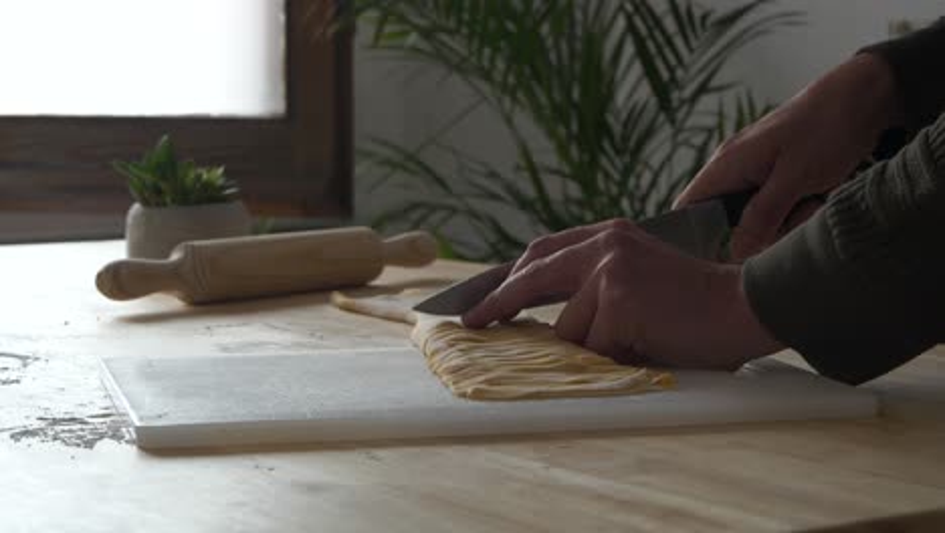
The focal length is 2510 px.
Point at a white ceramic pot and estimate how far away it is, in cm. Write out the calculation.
Position in the image: (180, 227)
Edges: (126, 235), (249, 215)
Span in pixels = √((249 − 126)² + (235 − 215)²) = 125 px
Physical span ≈ 9.9 cm
Distance = focal length × physical span ÷ span in pixels = 2510 × 9.9 ÷ 125 = 198.8 cm
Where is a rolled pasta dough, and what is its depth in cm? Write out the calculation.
Position in the image: (509, 358)
Edges: (332, 301), (671, 386)
Span in pixels = √((671 − 332)² + (386 − 301)²) = 349 px
Physical span ≈ 20.2 cm
Distance = focal length × physical span ÷ span in pixels = 2510 × 20.2 ÷ 349 = 145.3 cm
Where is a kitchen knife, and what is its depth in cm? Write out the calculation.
Position in the image: (665, 227)
Edges: (414, 307), (750, 198)
Span in pixels = √((750 − 414)² + (307 − 198)²) = 353 px
Physical span ≈ 22.6 cm
Distance = focal length × physical span ÷ span in pixels = 2510 × 22.6 ÷ 353 = 160.7 cm
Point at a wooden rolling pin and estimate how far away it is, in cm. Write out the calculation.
Position in the image: (265, 265)
Edges: (95, 281), (435, 249)
Span in pixels = √((435 − 95)² + (281 − 249)²) = 342 px
Physical span ≈ 25.2 cm
Distance = focal length × physical span ÷ span in pixels = 2510 × 25.2 ÷ 342 = 184.9 cm
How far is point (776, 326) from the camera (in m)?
1.43
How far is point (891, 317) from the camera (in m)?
1.40
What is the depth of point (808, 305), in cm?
141.4
